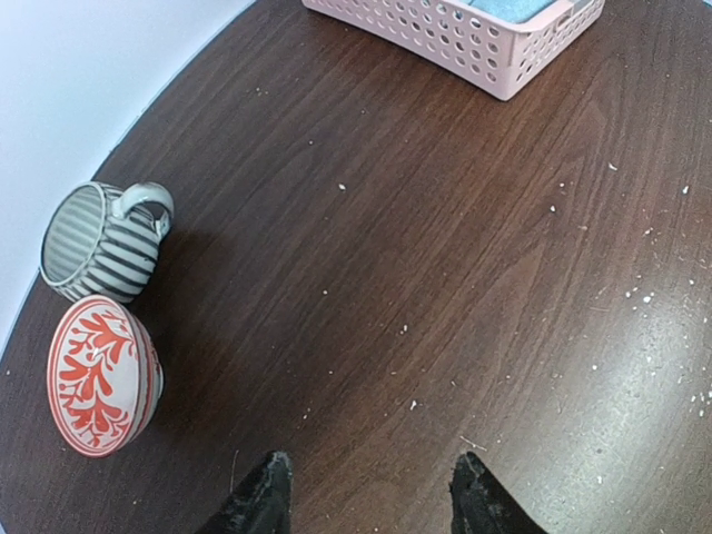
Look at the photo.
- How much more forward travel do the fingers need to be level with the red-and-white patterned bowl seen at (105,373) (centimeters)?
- Approximately 13.0 cm.
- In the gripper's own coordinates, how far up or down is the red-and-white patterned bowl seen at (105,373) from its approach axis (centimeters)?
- Down by 8.7 cm.
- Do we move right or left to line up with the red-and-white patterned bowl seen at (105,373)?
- Left.
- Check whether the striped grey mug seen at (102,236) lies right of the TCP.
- No.
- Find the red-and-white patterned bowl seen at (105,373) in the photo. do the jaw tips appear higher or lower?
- Lower.
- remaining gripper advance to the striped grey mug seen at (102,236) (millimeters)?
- Approximately 144 mm.
